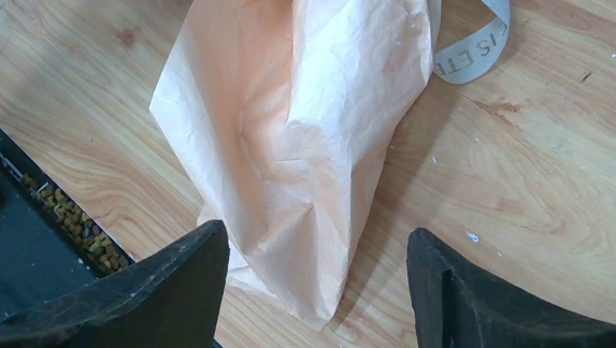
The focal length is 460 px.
Operator: Compare the depth of point (558, 198) and point (442, 263); which is closer to the camera?
Robot: point (442, 263)
Operator: Need to know the nearer one: point (278, 249) or point (39, 168).
Robot: point (278, 249)
Operator: Any idea how far point (278, 249) is from point (239, 161)? I need it in mm.
Robot: ~48 mm
Operator: Point (317, 188) is how far from the camera? I need it in mm.
Robot: ~230 mm
Operator: Is point (29, 276) at a shallower depth than point (239, 161)?
Robot: no
